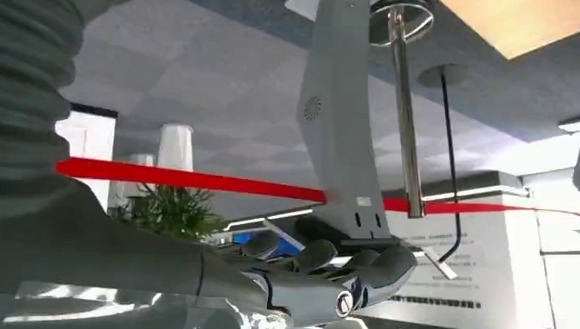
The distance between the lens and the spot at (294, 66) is 2.08 metres.
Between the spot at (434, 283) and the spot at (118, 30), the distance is 5.40 metres.
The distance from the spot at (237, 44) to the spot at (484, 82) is 1.65 metres.
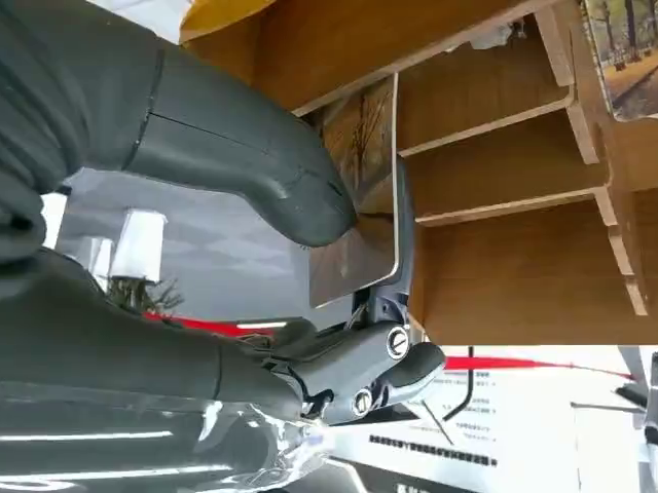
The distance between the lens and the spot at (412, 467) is 5.73 metres.
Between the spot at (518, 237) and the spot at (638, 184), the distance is 0.05 metres.
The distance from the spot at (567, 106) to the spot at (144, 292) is 3.21 metres.
